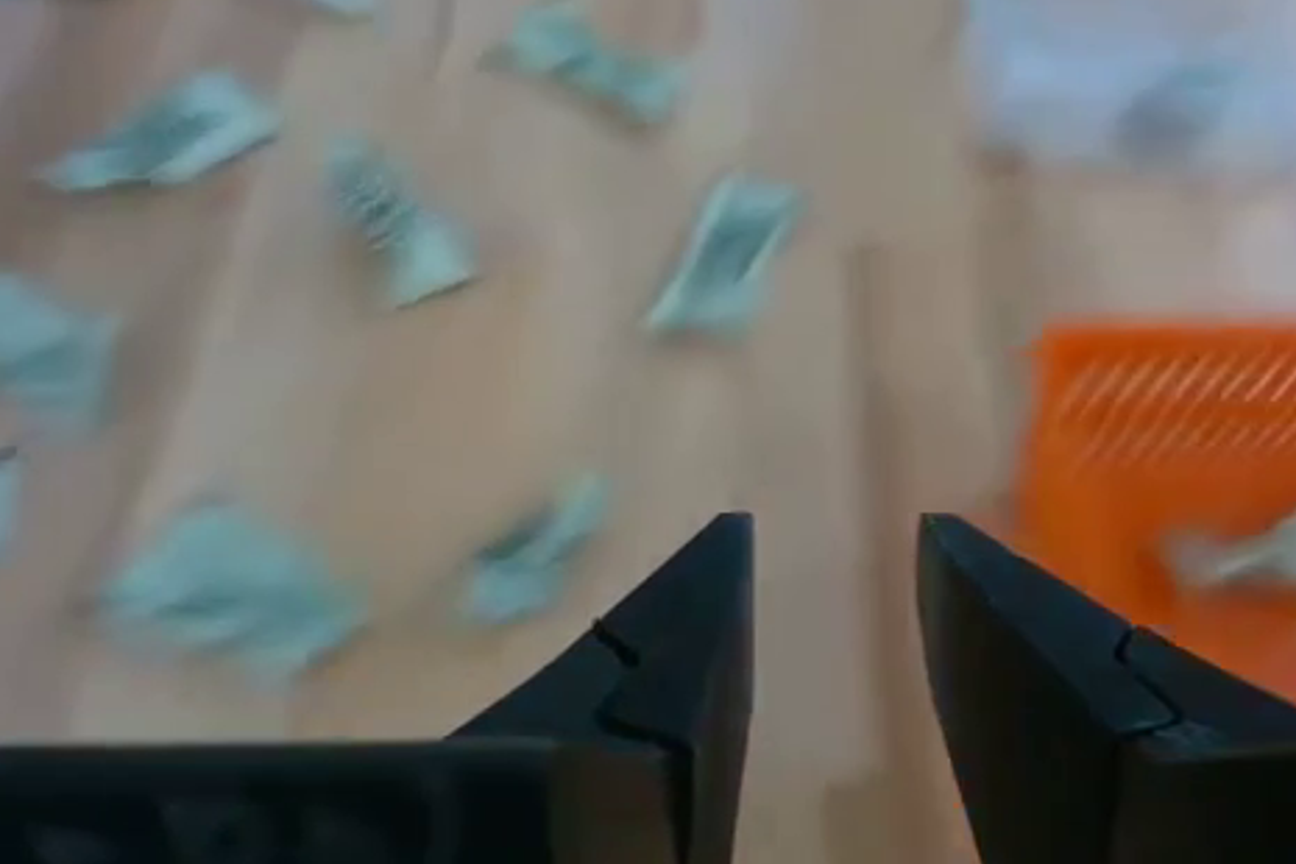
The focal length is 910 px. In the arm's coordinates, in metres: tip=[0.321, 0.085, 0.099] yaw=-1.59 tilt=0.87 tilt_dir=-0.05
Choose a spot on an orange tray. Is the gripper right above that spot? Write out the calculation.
Orange tray: at (1277, 472)
Spot straight below the gripper: (797, 734)
Offset right in the picture ≈ 0.137 m
Offset up in the picture ≈ 0.073 m
Picture right, in the arm's axes = (cos(yaw), sin(yaw)) = (cos(-1.59), sin(-1.59)) = (-0.019, -1.000)
Picture up, in the arm's axes = (-sin(yaw), cos(yaw)) = (1.000, -0.019)
Move = offset right × picture right + offset up × picture up = 0.137 × (-0.019, -1.000) + 0.073 × (1.000, -0.019) = (0.070, -0.138) m
Goal = tip + move = (0.321, 0.085) + (0.070, -0.138) = (0.391, -0.053) m
Length of the move = √(0.070² + (-0.138)²) = 0.155 m
Lined up (within 0.02 m)? 0.155 ≥ 0.02, so no
